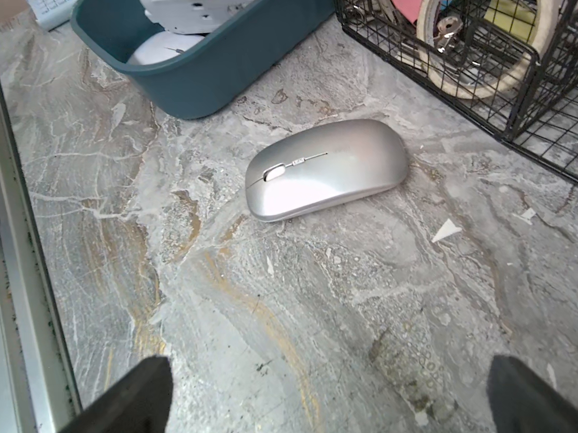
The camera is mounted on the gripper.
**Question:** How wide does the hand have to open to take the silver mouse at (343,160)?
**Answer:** Just about 5.7 centimetres.

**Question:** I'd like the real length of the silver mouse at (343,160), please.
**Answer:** Roughly 11.0 centimetres.

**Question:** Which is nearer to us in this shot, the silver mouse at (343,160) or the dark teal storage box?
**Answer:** The silver mouse.

